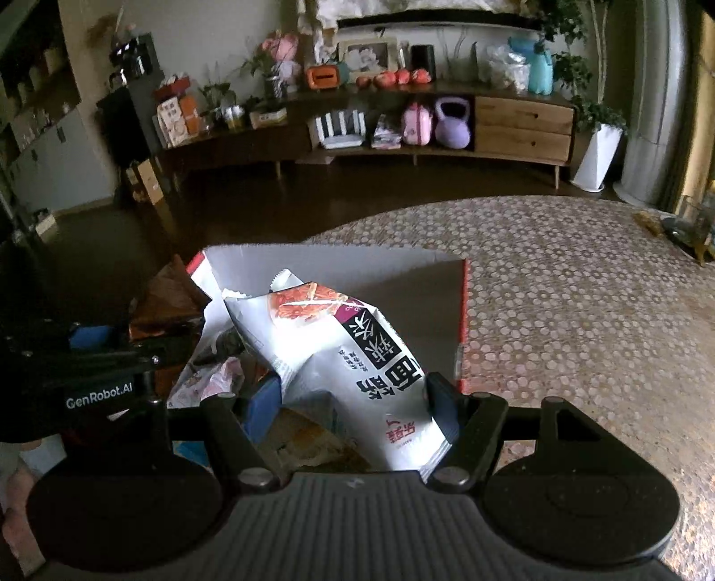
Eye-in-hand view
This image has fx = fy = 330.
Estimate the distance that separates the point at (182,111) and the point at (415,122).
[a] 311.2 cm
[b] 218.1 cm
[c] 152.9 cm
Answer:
[c] 152.9 cm
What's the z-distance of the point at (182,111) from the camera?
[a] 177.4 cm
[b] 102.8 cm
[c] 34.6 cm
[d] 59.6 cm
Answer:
[a] 177.4 cm
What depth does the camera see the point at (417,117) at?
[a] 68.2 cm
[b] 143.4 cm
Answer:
[b] 143.4 cm
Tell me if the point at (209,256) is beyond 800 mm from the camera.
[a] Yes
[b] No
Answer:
[b] No
